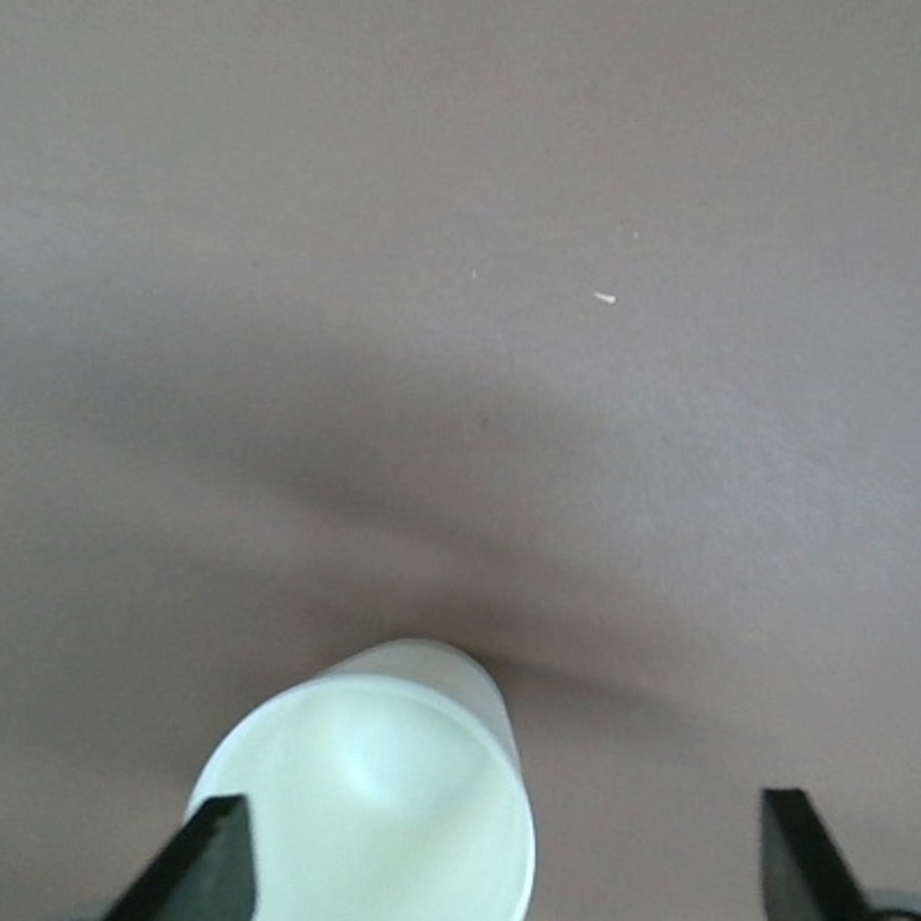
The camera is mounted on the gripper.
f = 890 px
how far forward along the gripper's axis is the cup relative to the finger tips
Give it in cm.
~9.5cm
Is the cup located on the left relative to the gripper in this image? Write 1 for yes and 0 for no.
1
